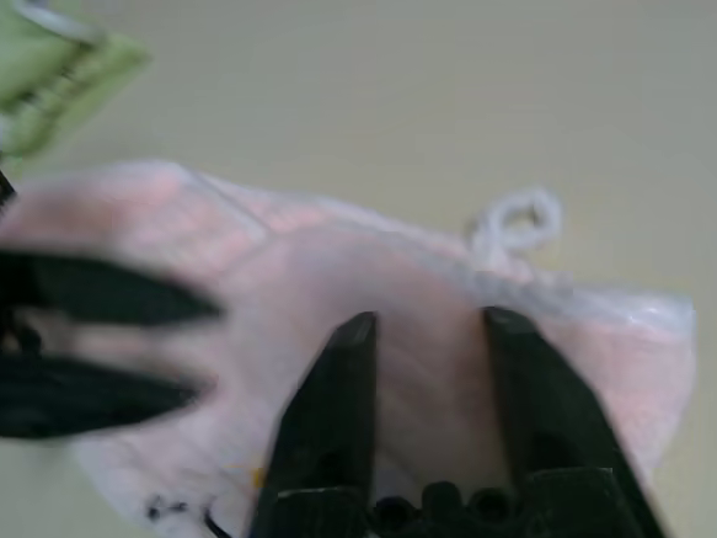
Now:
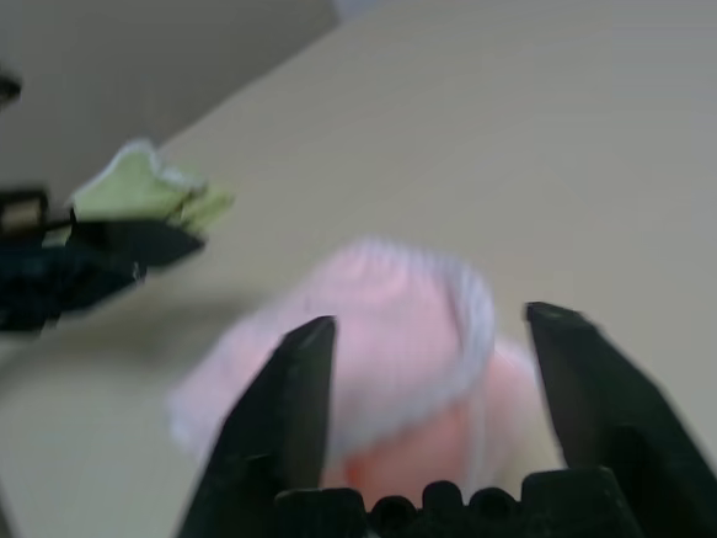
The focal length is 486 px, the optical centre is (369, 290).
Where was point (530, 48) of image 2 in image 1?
out of view
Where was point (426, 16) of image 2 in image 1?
out of view
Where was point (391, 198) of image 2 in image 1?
[385, 44]
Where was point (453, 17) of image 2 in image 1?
out of view
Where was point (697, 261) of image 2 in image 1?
out of view
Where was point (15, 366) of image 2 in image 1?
out of view
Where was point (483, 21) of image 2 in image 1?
out of view
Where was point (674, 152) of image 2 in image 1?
out of view
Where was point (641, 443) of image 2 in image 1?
on the gripper
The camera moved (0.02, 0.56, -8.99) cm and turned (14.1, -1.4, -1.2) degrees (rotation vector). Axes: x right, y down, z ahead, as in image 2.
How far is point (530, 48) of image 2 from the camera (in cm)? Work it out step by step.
Same point in image 1: out of view, so can't triangulate
Estimated depth ~ 53.3 cm
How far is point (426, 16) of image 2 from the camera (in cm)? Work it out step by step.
Same point in image 1: out of view, so can't triangulate
Estimated depth ~ 70.8 cm
